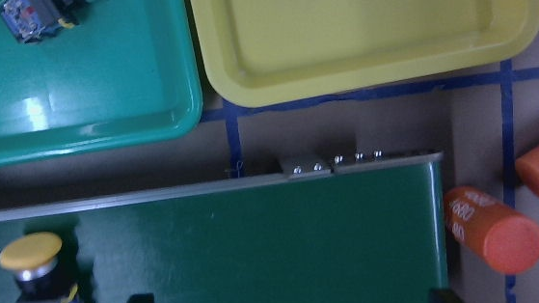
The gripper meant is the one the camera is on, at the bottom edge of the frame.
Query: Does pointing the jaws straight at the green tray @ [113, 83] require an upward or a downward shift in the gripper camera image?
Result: Up
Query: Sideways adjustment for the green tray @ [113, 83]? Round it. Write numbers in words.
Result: Thirteen centimetres to the left
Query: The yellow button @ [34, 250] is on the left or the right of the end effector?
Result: Left
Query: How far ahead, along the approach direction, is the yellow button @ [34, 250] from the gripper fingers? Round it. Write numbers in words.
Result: Fifteen centimetres
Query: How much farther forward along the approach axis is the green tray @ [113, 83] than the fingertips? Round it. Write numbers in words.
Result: Twenty-two centimetres
